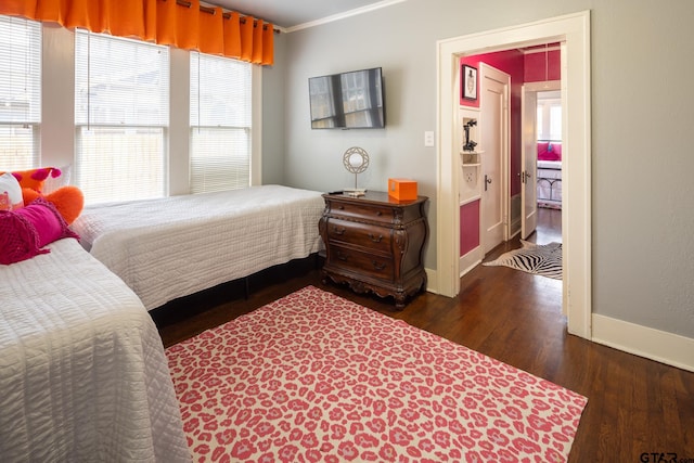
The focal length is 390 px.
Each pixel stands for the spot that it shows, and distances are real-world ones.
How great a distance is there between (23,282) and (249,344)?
128cm

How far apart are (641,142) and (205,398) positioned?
9.13ft

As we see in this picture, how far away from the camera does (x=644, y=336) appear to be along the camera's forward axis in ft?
7.74

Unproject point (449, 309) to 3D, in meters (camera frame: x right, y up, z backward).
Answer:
(0.80, -0.61, -3.05)

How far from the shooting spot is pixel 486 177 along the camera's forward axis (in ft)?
14.6

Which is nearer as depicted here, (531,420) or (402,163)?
(531,420)

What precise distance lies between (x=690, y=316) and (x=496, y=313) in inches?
43.9

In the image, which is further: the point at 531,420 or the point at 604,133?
the point at 604,133

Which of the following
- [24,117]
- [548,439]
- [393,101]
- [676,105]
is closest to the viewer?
[548,439]

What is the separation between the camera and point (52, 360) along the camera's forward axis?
3.44 ft

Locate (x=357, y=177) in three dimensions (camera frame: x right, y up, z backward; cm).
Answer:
(10, 53, -382)

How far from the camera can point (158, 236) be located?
2496 millimetres

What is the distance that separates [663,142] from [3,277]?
3.27 meters

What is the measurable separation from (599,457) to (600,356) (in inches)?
37.0

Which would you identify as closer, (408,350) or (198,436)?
(198,436)

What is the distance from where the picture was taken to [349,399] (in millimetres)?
1940

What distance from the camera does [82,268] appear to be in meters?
1.63

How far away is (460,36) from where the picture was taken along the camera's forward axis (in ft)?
9.63

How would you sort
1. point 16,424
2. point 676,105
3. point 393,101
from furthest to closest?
point 393,101 > point 676,105 > point 16,424

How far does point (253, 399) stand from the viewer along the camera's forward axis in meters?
1.93

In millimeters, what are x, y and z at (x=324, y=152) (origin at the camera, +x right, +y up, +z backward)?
(-231, 824, -4074)

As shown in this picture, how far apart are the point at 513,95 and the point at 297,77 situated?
2.83 m

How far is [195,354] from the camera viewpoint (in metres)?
2.36
